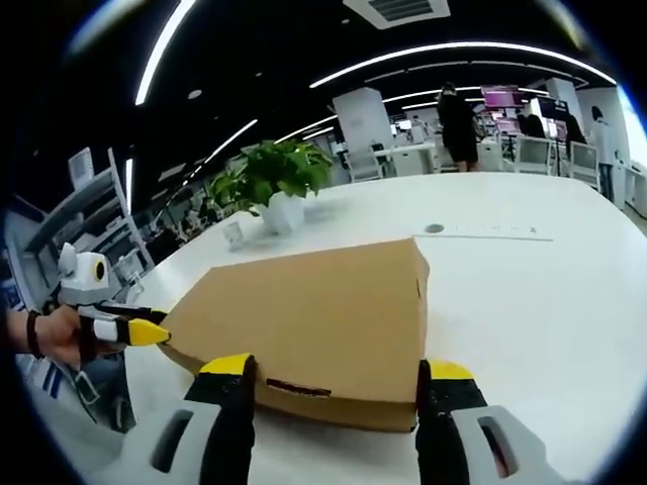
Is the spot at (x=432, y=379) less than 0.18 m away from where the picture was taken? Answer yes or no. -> yes
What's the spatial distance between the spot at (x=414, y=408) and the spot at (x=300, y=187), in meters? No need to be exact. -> 0.60
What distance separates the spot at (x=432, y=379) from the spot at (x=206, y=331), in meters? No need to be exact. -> 0.17
